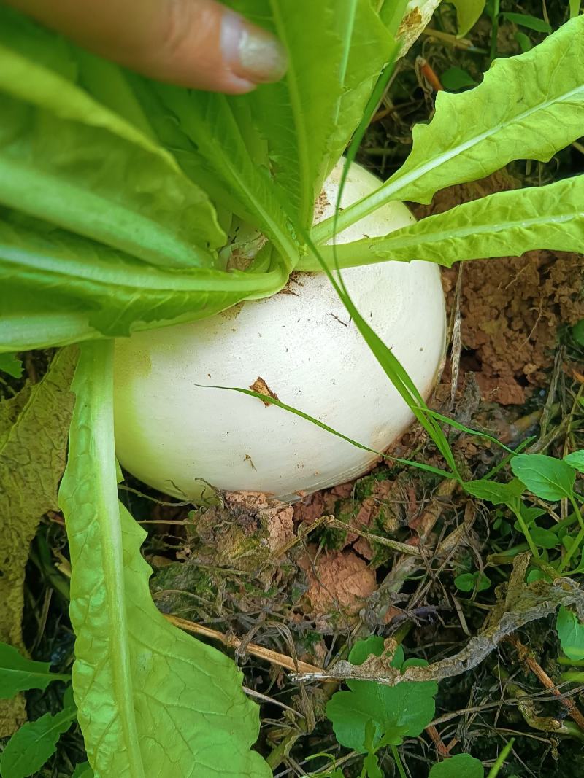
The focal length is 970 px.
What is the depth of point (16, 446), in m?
0.348
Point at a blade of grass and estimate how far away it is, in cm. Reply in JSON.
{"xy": [330, 430], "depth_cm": 28.7}
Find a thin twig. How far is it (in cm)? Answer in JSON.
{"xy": [248, 646], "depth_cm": 33.4}
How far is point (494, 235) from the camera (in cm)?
29.7
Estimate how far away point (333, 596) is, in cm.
34.5
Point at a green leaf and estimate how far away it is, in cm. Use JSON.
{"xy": [225, 161], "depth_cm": 26.8}
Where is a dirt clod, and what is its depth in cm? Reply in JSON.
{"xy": [338, 582], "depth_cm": 34.7}
